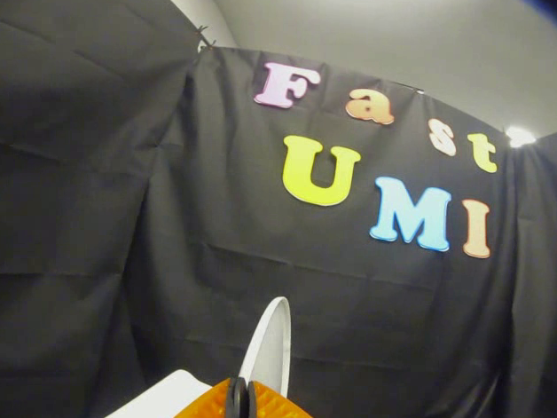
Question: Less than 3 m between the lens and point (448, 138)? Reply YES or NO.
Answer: YES.

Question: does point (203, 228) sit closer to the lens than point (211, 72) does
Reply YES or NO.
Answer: YES.

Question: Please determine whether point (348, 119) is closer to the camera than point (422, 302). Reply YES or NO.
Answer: NO.

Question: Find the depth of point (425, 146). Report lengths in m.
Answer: 1.26 m.

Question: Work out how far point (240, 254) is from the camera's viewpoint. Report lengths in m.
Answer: 1.01 m.

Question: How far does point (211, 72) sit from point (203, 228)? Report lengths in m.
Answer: 0.86 m.

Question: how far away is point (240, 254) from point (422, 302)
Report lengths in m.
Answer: 0.75 m.

